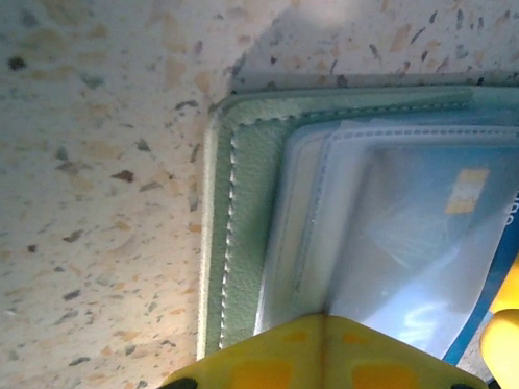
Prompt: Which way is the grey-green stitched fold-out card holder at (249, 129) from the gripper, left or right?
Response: left

